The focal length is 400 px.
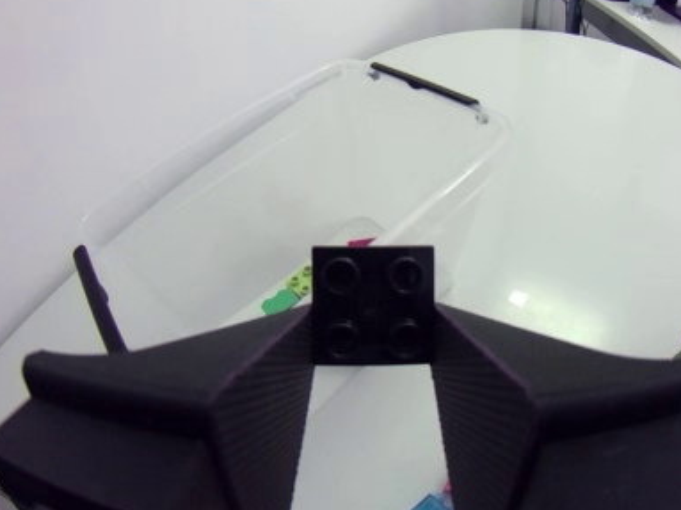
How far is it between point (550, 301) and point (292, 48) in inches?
21.00

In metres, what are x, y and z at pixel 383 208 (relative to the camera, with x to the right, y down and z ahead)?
(0.045, -0.049, 0.423)

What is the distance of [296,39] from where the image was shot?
0.587 meters

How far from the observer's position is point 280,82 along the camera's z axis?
613mm

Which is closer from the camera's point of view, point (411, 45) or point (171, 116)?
point (171, 116)

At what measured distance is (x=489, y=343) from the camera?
0.216 feet

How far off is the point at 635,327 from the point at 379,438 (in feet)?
0.859

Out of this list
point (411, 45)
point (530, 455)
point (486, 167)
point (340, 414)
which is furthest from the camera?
point (411, 45)

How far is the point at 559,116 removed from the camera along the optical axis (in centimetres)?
51.9

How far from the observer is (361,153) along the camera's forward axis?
15.44 inches

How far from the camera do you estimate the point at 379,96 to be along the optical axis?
1.071ft

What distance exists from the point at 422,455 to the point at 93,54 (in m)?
0.540

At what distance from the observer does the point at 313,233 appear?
41.9 cm

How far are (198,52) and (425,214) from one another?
0.442 m

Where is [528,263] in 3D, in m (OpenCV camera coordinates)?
(0.191, 0.013, 0.380)

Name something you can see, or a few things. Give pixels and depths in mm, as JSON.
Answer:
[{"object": "black brick", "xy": [374, 302], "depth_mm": 99}]

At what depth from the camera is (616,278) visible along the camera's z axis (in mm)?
347

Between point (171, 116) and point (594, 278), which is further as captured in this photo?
point (171, 116)
